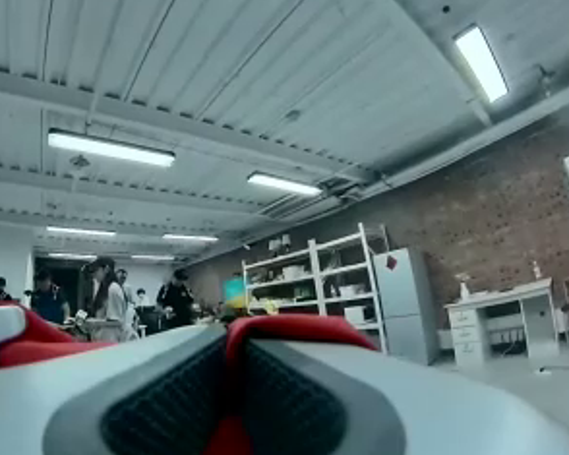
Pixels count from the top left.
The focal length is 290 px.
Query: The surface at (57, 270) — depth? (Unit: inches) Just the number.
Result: 189.9
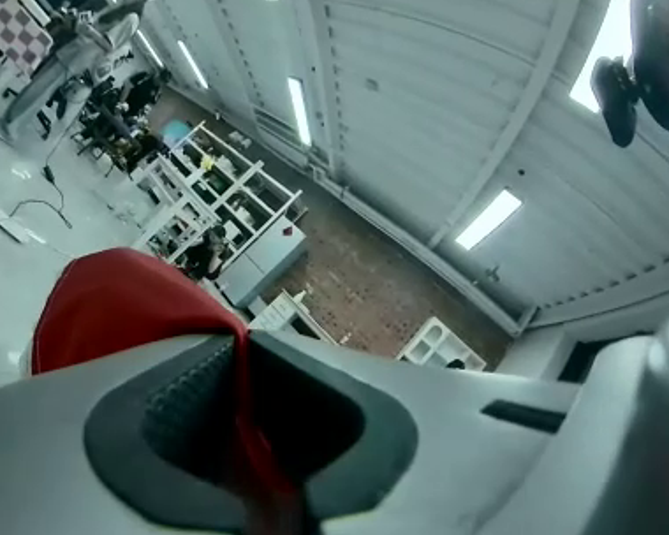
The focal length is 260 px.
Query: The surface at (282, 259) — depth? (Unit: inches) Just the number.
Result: 152.8
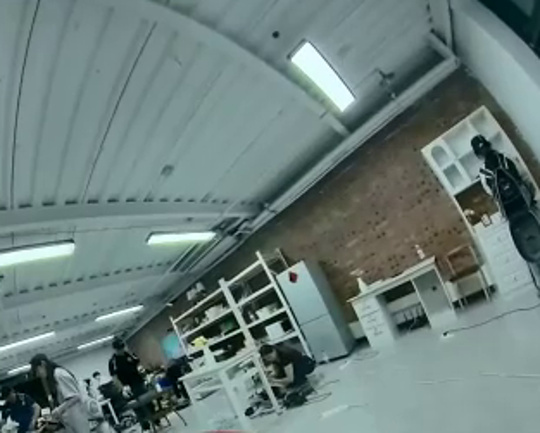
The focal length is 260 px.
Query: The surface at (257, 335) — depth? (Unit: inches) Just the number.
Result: 173.9
